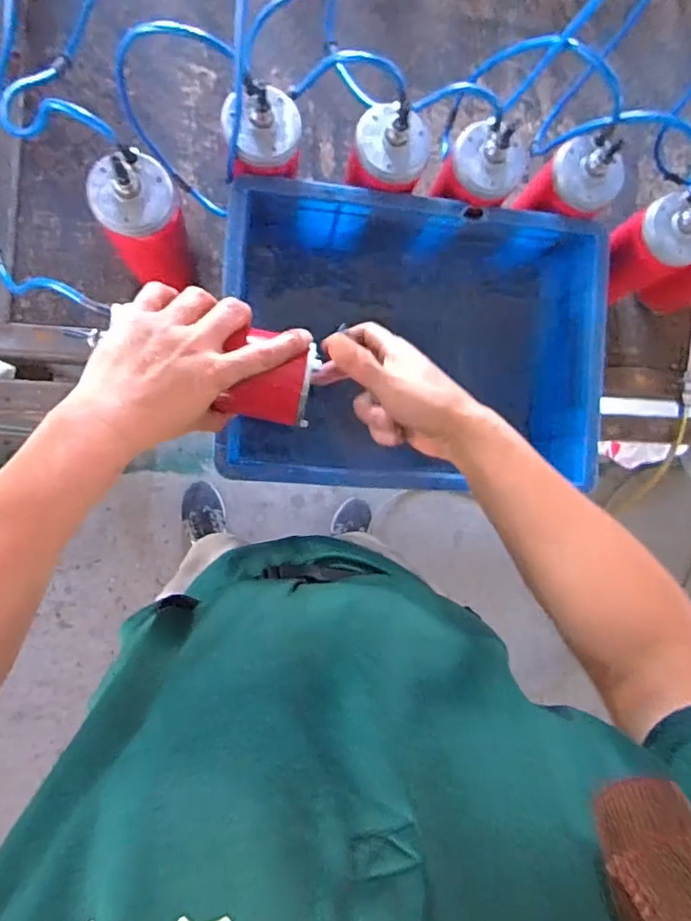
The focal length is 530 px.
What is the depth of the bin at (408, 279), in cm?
58.0
